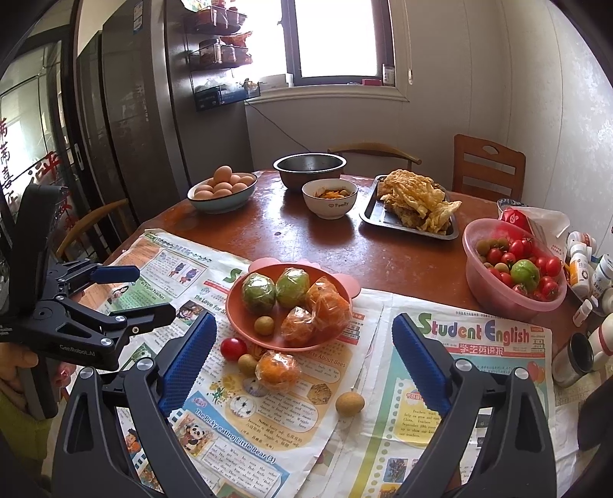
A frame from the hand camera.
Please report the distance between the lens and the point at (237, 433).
17 cm
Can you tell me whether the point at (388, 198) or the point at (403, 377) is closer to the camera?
The point at (403, 377)
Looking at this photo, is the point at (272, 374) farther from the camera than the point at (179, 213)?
No
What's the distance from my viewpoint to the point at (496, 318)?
22 cm
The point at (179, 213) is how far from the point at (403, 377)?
61 cm
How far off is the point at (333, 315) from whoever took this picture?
22 cm
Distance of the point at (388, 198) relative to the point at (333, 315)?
34 cm
